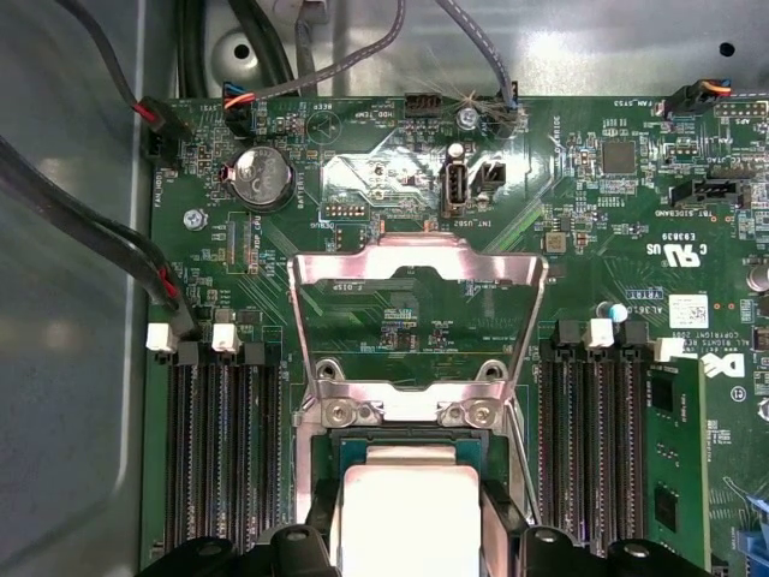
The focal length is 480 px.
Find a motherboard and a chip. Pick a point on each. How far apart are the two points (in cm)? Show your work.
Motherboard: at (639, 201), depth ≈ 16.2 cm
Chip: at (618, 159), depth ≈ 16.3 cm
Offset across the image ≈ 1.6 cm
Depth offset = 16.3 - 16.2 = 0.1 cm
Straight-line distance = √(offset across the image² + depth offset²) = √(1.6² + 0.1²) = 1.6 cm
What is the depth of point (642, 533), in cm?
15.1
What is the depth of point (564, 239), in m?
0.16
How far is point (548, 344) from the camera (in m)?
0.16
